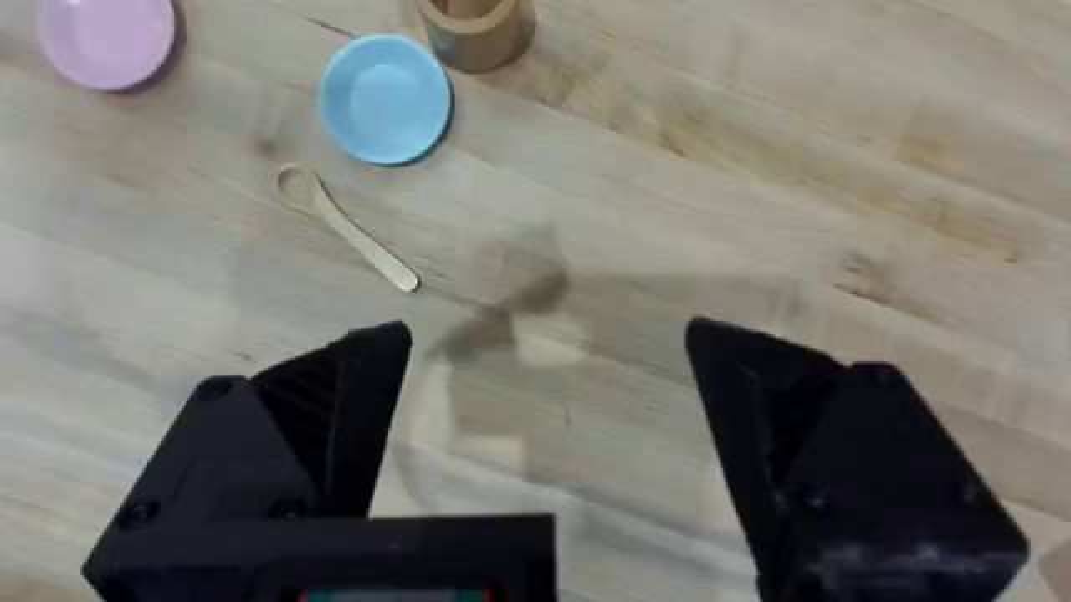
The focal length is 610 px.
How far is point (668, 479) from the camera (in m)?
0.389
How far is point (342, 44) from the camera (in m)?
0.384
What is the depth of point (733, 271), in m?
0.392
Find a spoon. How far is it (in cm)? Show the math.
Position in the image: (343, 226)
Opposite edges: (280, 165), (407, 292)
Size in pixels = √((407 - 280)² + (292 - 165)²) = 180 px
Actual size ≈ 11.2 cm
Distance = focal length · actual size / size in pixels = 610 · 11.2 / 180 = 38.0 cm
